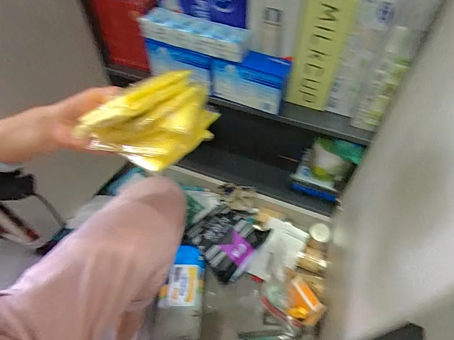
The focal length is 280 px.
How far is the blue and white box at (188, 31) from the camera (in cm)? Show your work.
Endpoints: (139, 20), (249, 48)
True size ≈ 27.3 cm
Apparent size = √((249 - 139)² + (48 - 20)²) = 114 px
Distance from the camera = focal length · true size / apparent size = 280 · 27.3 / 114 = 67.1 cm
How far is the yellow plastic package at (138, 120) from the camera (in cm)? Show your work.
Endpoints: (94, 149), (199, 83)
True size ≈ 13.1 cm
Apparent size = √((199 - 94)² + (149 - 83)²) = 124 px
Distance from the camera = focal length · true size / apparent size = 280 · 13.1 / 124 = 29.6 cm
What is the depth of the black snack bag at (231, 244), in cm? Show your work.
Endpoints: (216, 278), (269, 228)
True size ≈ 21.7 cm
Apparent size = √((269 - 216)² + (278 - 228)²) = 73 px
Distance from the camera = focal length · true size / apparent size = 280 · 21.7 / 73 = 83.2 cm
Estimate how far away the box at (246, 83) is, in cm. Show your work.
Endpoints: (211, 69), (285, 89)
True size ≈ 19.4 cm
Apparent size = √((285 - 211)² + (89 - 69)²) = 77 px
Distance from the camera = focal length · true size / apparent size = 280 · 19.4 / 77 = 70.5 cm
